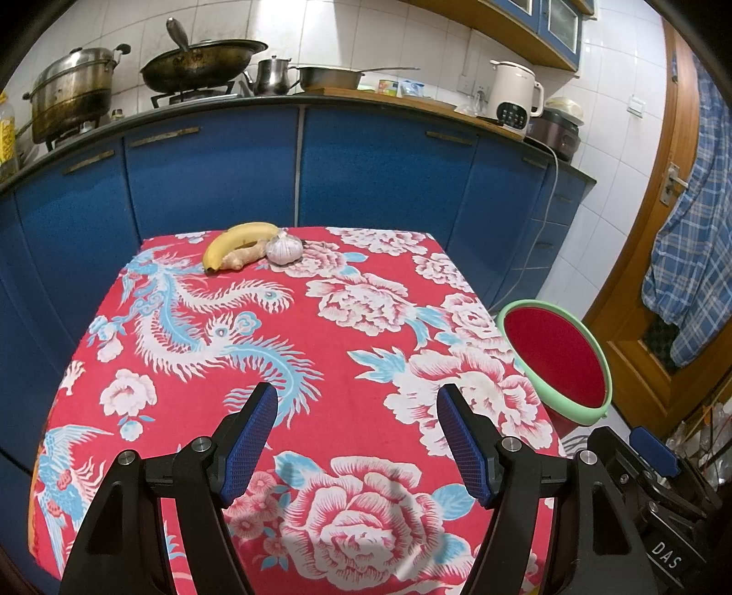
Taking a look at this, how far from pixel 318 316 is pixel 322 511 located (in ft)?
0.686

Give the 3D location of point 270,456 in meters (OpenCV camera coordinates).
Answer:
(-0.071, 0.113, 0.195)

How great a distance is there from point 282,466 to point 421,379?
15.5 cm

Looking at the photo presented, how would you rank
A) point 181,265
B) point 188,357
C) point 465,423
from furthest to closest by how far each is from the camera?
point 181,265, point 188,357, point 465,423

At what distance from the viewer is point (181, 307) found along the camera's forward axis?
30.4cm

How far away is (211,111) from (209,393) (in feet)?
1.676

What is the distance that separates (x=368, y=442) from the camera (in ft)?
0.709

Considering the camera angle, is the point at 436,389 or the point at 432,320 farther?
the point at 432,320

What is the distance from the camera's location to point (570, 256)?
3.544 ft

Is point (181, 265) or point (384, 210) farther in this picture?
point (384, 210)

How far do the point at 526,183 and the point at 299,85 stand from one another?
82.6 cm

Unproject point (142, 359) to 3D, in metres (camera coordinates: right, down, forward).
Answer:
(-0.234, 0.050, 0.236)

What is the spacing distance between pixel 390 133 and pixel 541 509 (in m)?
0.702

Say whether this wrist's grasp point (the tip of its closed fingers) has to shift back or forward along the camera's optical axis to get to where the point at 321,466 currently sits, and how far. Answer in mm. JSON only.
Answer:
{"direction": "forward", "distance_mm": 66}

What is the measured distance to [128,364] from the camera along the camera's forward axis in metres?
0.227

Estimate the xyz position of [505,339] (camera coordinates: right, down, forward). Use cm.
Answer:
(19.0, 3.5, 33.2)

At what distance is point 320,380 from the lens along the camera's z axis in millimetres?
258

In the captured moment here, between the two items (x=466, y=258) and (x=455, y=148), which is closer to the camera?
(x=455, y=148)

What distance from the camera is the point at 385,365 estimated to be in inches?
11.06

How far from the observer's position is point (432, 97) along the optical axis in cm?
92.4

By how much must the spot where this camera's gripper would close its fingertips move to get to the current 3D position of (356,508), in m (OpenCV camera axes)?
(-0.002, 0.109, 0.042)

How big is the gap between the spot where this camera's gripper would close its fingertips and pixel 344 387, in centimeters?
13.0

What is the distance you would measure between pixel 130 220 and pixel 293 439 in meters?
0.592

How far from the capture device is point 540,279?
121.7 cm

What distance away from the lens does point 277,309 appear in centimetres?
32.5

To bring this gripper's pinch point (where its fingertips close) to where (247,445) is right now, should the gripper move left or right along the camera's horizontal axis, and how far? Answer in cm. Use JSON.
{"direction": "left", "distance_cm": 3.7}

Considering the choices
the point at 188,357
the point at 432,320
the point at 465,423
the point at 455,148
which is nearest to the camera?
the point at 465,423
